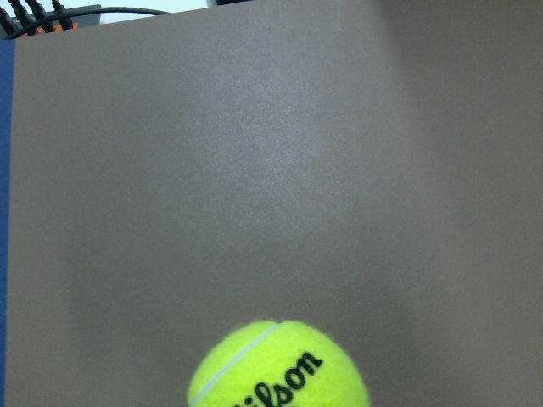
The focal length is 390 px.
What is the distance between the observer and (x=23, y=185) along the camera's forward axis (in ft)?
0.706

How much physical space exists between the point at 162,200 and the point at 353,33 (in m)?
0.157

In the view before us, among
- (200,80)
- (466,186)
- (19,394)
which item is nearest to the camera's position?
(19,394)

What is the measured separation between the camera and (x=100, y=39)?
0.246 m

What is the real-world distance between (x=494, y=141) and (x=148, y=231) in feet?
0.657

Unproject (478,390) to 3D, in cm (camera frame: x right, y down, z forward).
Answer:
(9.7, 8.9, 18.4)

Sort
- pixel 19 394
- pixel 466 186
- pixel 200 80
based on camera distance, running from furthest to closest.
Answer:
1. pixel 200 80
2. pixel 466 186
3. pixel 19 394

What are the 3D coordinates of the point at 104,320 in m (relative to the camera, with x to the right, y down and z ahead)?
(-0.082, 0.059, 0.193)

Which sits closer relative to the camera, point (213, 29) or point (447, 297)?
point (447, 297)

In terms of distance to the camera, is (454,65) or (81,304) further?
(454,65)

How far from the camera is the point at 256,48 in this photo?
0.243m

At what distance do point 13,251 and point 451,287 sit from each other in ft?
0.745

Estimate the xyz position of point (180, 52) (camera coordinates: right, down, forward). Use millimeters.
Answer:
(-57, -93, 243)

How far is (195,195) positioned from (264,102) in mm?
69

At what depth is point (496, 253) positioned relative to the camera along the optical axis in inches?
8.03

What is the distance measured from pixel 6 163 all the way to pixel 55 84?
55 millimetres

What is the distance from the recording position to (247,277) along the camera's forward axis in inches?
7.86

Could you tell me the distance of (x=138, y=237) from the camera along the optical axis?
20.6cm

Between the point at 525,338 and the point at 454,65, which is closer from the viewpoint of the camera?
the point at 525,338

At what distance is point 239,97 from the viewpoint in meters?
0.233

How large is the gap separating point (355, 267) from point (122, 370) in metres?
0.124

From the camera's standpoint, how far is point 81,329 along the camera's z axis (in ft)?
0.629

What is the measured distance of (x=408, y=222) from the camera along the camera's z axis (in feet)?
0.685
